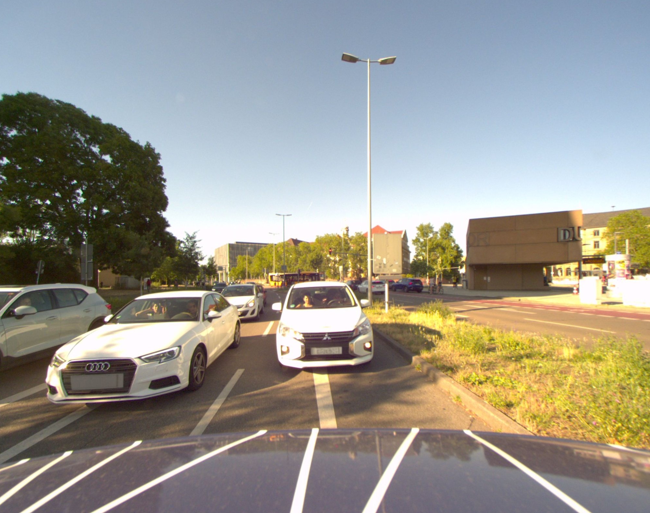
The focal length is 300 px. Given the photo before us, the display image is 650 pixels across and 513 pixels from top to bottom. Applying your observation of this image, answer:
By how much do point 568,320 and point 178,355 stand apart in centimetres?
1310

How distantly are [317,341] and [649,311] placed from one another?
15.3 m

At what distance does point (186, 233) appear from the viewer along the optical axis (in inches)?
1279

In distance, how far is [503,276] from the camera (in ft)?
108

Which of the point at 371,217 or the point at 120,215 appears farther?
the point at 120,215

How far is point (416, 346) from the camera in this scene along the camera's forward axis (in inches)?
249

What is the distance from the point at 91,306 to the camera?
673cm

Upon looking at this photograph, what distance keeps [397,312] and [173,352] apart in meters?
11.1

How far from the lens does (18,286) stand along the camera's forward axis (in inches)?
1132

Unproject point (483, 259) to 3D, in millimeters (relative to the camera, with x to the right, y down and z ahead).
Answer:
(16131, 395, 30812)

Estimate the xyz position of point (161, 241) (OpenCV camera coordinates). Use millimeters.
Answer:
(-18593, -1583, 33205)

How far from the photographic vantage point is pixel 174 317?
6.42 m

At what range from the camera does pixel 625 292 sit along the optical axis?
575 inches

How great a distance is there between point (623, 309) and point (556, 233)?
17.7m

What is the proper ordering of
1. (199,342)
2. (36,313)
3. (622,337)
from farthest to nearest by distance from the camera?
(622,337), (36,313), (199,342)

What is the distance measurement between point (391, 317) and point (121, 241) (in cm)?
2807

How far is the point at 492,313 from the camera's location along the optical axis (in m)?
13.4

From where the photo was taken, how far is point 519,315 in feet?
41.2

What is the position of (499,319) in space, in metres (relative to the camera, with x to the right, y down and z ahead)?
(6.81, 2.51, 11.59)

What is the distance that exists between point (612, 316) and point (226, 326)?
14.6m

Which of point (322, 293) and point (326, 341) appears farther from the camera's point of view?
point (322, 293)

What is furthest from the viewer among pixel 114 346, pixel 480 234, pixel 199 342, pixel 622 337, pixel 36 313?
pixel 480 234

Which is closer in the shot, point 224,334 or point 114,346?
point 114,346
